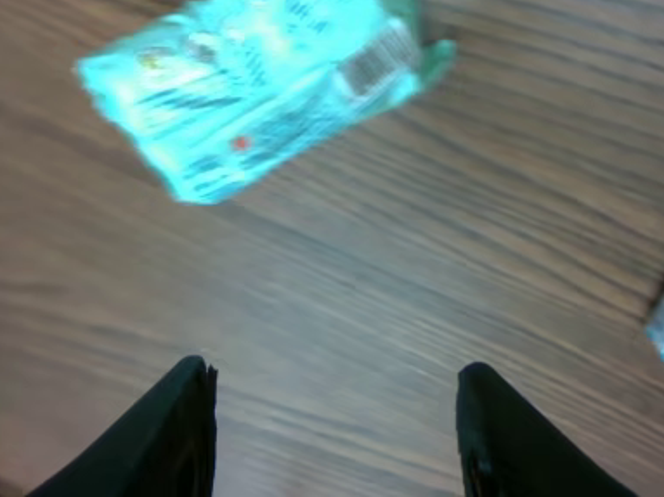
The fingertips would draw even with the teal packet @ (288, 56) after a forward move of 107 mm.
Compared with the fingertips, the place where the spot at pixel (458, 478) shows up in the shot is lower.
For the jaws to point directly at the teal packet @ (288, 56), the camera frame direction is up.
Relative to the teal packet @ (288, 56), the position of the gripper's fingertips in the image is lower.
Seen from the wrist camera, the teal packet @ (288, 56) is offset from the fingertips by 20 mm to the left.
